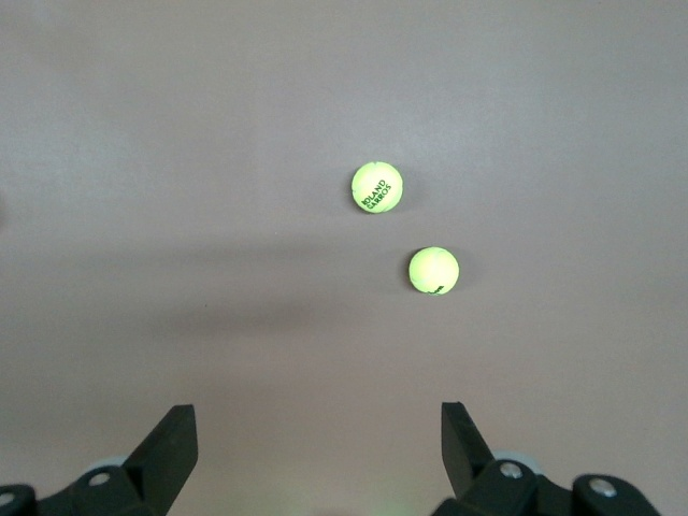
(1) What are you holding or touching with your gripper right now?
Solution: I'm not holding or touching anything.
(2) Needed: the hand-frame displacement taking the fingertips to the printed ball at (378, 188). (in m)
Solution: 0.057 m to the right, then 0.107 m up, then 0.391 m forward.
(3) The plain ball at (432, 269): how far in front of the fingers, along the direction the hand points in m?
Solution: 0.403 m.
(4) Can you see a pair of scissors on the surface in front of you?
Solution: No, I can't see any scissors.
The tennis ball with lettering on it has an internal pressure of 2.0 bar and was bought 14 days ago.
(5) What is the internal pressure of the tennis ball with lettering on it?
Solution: Its internal pressure is 2.0 bar.
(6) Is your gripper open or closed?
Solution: My gripper is open.
